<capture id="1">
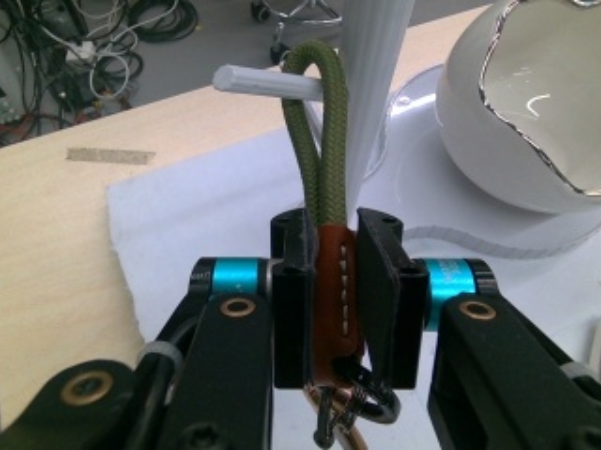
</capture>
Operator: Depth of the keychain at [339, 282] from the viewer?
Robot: About 9.9 cm from the camera.
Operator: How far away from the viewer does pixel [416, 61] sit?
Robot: It's roughly 37.0 cm from the lens.
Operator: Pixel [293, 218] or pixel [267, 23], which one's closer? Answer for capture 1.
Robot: Pixel [293, 218] is in front.
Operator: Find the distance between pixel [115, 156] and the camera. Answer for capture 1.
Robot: Estimated at 31.5 cm.
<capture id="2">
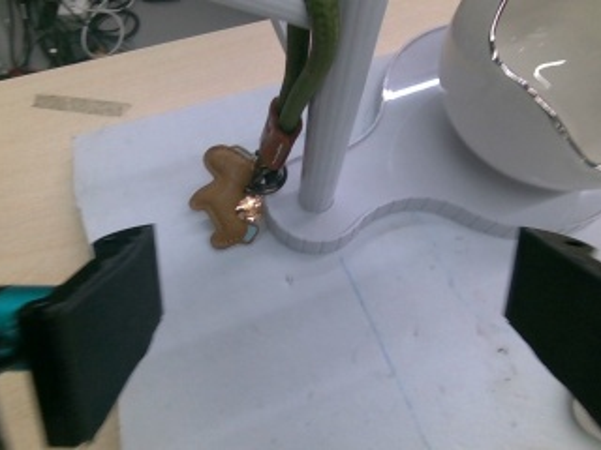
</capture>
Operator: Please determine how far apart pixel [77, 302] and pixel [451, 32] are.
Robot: Approximately 21.7 cm.
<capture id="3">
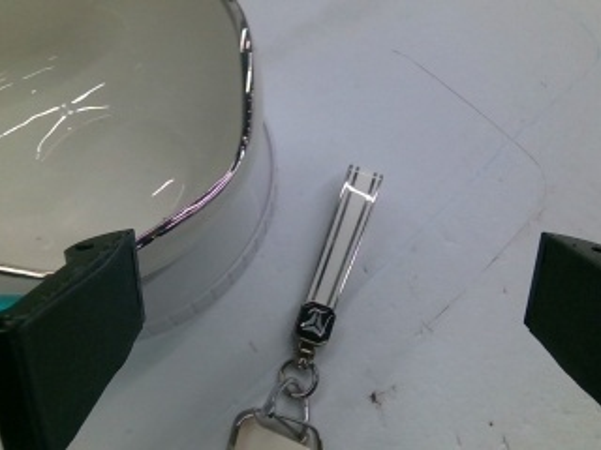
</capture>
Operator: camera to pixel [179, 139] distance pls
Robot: Its depth is about 19.6 cm.
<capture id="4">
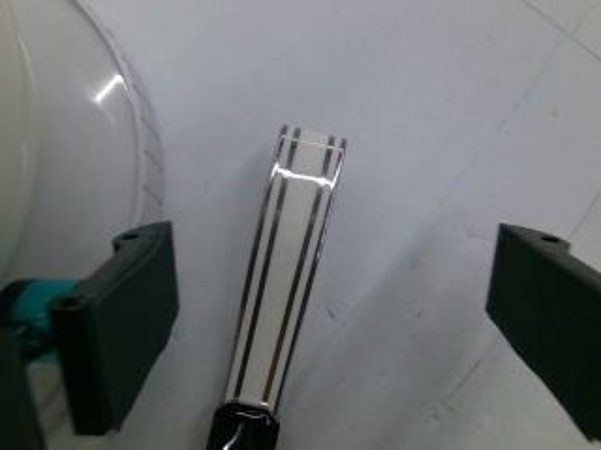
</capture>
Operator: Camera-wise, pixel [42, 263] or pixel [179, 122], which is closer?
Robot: Pixel [42, 263] is closest.
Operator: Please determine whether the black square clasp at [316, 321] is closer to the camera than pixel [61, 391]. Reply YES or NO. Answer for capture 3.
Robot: NO
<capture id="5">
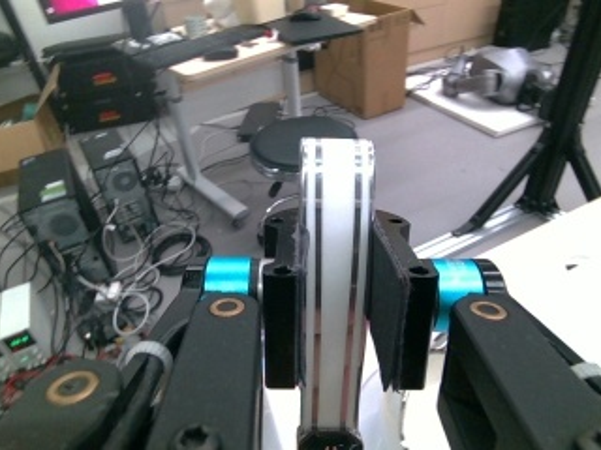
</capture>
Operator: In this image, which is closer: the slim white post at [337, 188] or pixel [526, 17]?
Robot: the slim white post at [337, 188]
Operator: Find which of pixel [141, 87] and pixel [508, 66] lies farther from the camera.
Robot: Pixel [141, 87] sits farther back.
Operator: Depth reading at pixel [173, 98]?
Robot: That's 156.3 cm.
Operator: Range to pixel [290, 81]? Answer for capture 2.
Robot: Maybe 14.7 cm.
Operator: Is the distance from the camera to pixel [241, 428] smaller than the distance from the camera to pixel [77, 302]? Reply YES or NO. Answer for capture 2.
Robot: NO
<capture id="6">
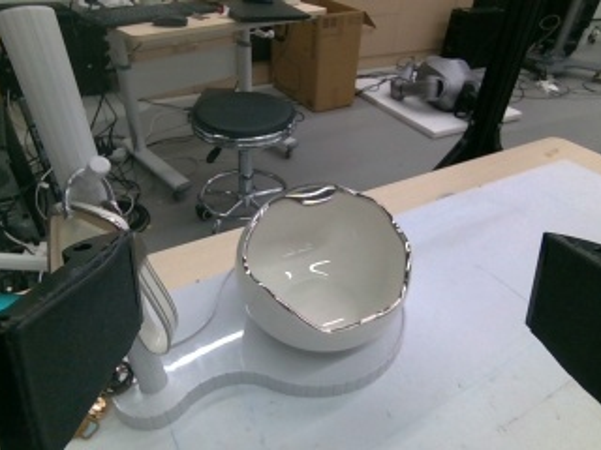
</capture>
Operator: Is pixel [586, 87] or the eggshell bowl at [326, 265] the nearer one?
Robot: It looks like the eggshell bowl at [326, 265] is nearer.
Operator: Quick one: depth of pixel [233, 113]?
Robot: Roughly 122.0 cm from the viewpoint.
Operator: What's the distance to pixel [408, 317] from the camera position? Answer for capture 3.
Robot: The camera is 19.4 cm from pixel [408, 317].
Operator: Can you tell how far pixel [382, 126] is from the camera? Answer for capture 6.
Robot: The camera is 228.8 cm from pixel [382, 126].
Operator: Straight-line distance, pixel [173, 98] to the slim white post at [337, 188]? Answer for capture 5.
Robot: It comes to 163.4 cm.
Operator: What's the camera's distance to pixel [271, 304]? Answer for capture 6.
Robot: 27.2 cm from the camera.
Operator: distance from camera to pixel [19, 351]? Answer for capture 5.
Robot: I'd say 111.5 cm.
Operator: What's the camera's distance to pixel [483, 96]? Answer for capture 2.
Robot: Roughly 19.4 cm.
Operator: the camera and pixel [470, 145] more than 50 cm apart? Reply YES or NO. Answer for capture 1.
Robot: NO
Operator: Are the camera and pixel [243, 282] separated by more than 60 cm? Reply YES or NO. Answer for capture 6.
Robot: NO
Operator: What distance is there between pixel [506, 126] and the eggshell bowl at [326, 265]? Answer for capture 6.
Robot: I get 237.8 cm.
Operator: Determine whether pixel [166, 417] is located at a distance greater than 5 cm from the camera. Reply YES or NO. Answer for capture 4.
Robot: YES
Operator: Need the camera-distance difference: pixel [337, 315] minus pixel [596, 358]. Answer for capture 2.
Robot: 14.6 cm farther.
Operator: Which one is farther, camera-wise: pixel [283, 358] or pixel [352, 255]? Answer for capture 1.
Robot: Pixel [352, 255] is the more distant one.
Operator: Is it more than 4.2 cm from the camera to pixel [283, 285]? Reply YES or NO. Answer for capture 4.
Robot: YES
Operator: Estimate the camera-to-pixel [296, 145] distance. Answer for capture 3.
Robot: Close to 22.8 cm.
